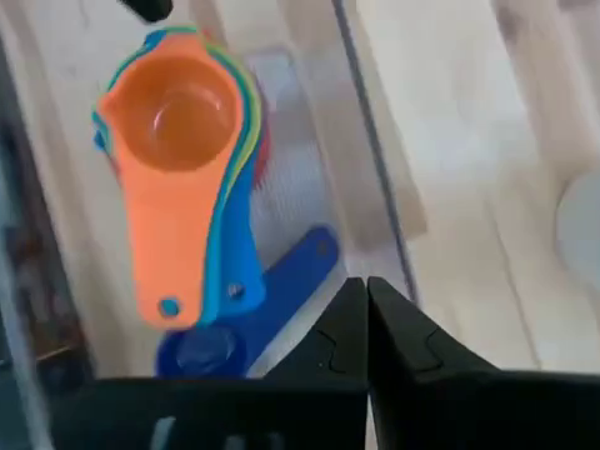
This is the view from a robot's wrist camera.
- Compare the spot at column 14, row 384 with the spot at column 310, row 134: which one is closer to the camera?
- The spot at column 14, row 384.
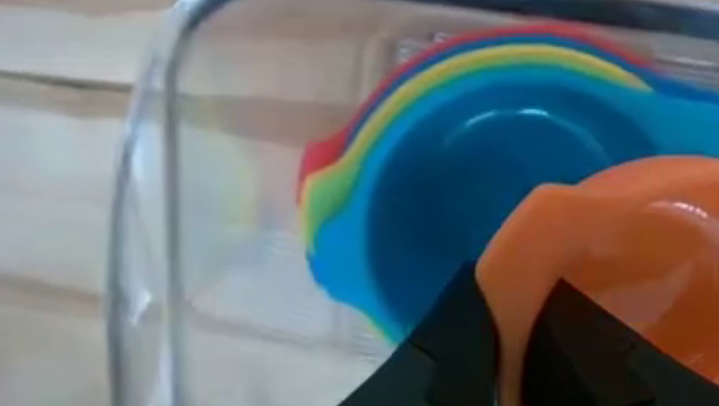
- Compare the basket at column 184, row 77 with the spot at column 78, row 250: which one is closer to the camera?
- The basket at column 184, row 77.
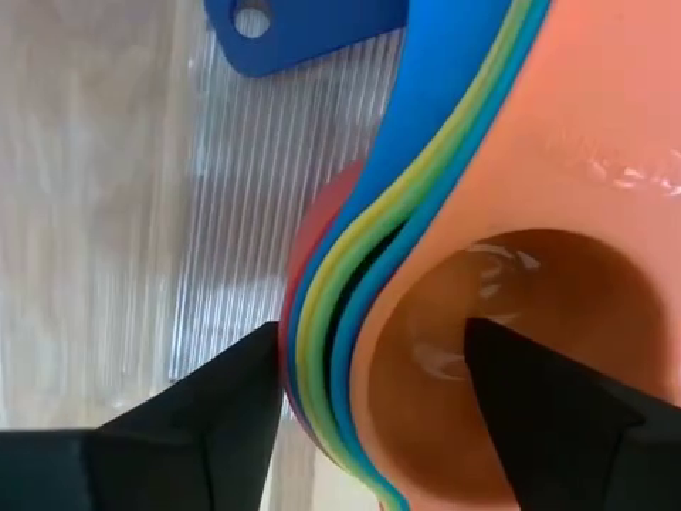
- Compare the spot at column 308, row 392 with the spot at column 146, row 368: which one is closer to the camera?
- The spot at column 308, row 392.
